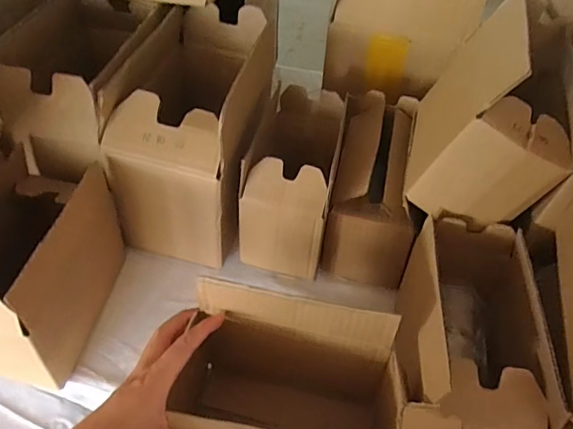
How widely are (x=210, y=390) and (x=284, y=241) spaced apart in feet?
0.574

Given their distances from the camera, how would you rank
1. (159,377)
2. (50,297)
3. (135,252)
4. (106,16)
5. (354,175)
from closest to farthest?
1. (159,377)
2. (50,297)
3. (354,175)
4. (135,252)
5. (106,16)

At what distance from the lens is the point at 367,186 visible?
491 mm

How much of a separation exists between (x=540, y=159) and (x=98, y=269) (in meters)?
0.443

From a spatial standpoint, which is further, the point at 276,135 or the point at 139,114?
the point at 276,135

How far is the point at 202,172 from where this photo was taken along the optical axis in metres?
0.469

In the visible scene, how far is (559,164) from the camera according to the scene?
382mm

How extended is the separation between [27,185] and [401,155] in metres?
0.407

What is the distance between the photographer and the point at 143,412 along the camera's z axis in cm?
34.1

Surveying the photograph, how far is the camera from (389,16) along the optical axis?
0.603 m

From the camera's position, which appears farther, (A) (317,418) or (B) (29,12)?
(B) (29,12)

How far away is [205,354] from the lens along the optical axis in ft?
1.660

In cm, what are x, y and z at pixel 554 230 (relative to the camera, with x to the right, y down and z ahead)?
(24.2, 1.4, 42.3)

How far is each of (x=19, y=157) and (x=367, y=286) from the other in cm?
41.4

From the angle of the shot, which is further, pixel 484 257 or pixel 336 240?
pixel 336 240

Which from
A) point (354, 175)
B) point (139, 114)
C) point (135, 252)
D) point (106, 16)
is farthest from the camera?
point (106, 16)

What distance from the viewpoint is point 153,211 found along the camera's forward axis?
53.8 cm

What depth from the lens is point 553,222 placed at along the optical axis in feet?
1.390

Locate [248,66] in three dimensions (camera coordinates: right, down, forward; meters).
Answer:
(-0.041, -0.158, 0.498)

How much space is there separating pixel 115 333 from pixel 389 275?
319 millimetres

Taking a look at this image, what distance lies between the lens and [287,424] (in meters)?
0.460

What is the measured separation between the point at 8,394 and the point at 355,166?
17.28 inches

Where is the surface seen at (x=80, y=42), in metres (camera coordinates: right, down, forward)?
(-0.277, -0.232, 0.629)
